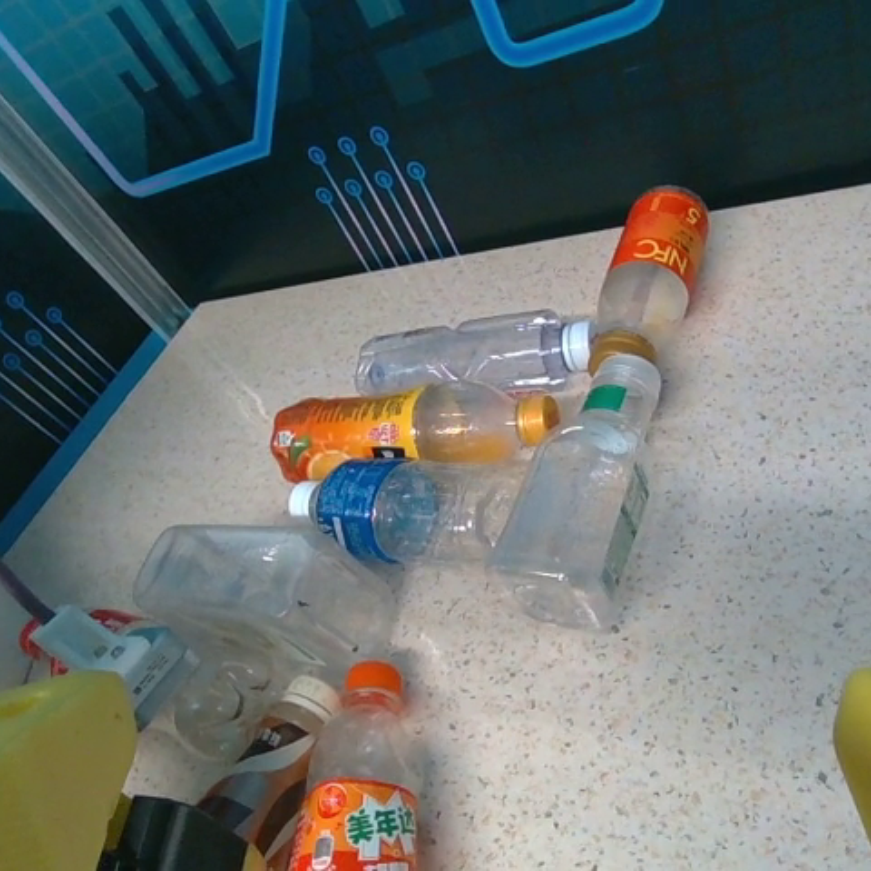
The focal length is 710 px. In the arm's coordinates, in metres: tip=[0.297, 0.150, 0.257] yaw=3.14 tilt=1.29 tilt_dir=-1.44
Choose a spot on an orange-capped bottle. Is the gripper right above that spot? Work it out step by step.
Orange-capped bottle: pixel (360, 799)
Where the gripper would land: below the image
Offset right in the image ≈ -0.140 m
Offset up in the image ≈ 0.070 m
Image right, in the arm's axes = (cos(yaw), sin(yaw)) = (cos(3.14), sin(3.14)) = (-1.000, 0.002)
Image up, in the arm's axes = (-sin(yaw), cos(yaw)) = (-0.002, -1.000)
Move = offset right × image right + offset up × image up = -0.140 × (-1.000, 0.002) + 0.070 × (-0.002, -1.000) = (0.140, -0.070) m
New position = tip + move = (0.297, 0.150) + (0.140, -0.070) = (0.437, 0.080) m
Distance to move = √(0.140² + (-0.070)²) = 0.157 m
Lined up (within 0.02 m)? 0.157 ≥ 0.02, so no
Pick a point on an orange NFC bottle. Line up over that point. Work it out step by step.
Orange NFC bottle: pixel (659, 254)
Where the gripper would land: below the image
Offset right in the image ≈ 0.051 m
Offset up in the image ≈ 0.372 m
Image right, in the arm's axes = (cos(yaw), sin(yaw)) = (cos(3.14), sin(3.14)) = (-1.000, 0.002)
Image up, in the arm's axes = (-sin(yaw), cos(yaw)) = (-0.002, -1.000)
Move = offset right × image right + offset up × image up = 0.051 × (-1.000, 0.002) + 0.372 × (-0.002, -1.000) = (-0.052, -0.372) m
New position = tip + move = (0.297, 0.150) + (-0.052, -0.372) = (0.245, -0.222) m
Distance to move = √((-0.052)² + (-0.372)²) = 0.376 m
Lined up before the move (within 0.02 m)? 0.376 ≥ 0.02, so no
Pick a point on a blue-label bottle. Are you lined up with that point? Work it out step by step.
Blue-label bottle: pixel (369, 508)
Where the gripper would land: below the image
Offset right in the image ≈ -0.147 m
Offset up in the image ≈ 0.227 m
Image right, in the arm's axes = (cos(yaw), sin(yaw)) = (cos(3.14), sin(3.14)) = (-1.000, 0.002)
Image up, in the arm's axes = (-sin(yaw), cos(yaw)) = (-0.002, -1.000)
Move = offset right × image right + offset up × image up = -0.147 × (-1.000, 0.002) + 0.227 × (-0.002, -1.000) = (0.147, -0.227) m
New position = tip + move = (0.297, 0.150) + (0.147, -0.227) = (0.444, -0.077) m
Distance to move = √(0.147² + (-0.227)²) = 0.270 m
Lined up (within 0.02 m)? 0.270 ≥ 0.02, so no
